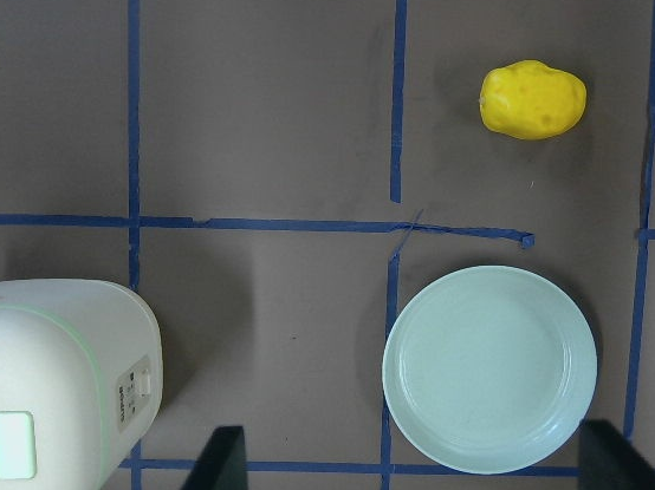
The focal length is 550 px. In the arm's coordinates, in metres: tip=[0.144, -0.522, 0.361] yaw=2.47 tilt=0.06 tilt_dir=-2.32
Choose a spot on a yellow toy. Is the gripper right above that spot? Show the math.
Yellow toy: pixel (532, 99)
Spot straight below the gripper: (380, 286)
Gap right in the image: about 0.126 m
Gap up in the image: about 0.161 m
Image right, in the arm's axes = (cos(yaw), sin(yaw)) = (cos(2.47), sin(2.47)) = (-0.783, 0.622)
Image up, in the arm's axes = (-sin(yaw), cos(yaw)) = (-0.622, -0.783)
Move = gap right * image right + gap up * image up = 0.126 * (-0.783, 0.622) + 0.161 * (-0.622, -0.783) = (-0.199, -0.048) m
Goal = tip + move = (0.144, -0.522) + (-0.199, -0.048) = (-0.055, -0.570) m
Length of the move = sqrt((-0.199)^2 + (-0.048)^2) = 0.205 m
Lined up (within 0.02 m)? 0.205 >= 0.02, so no
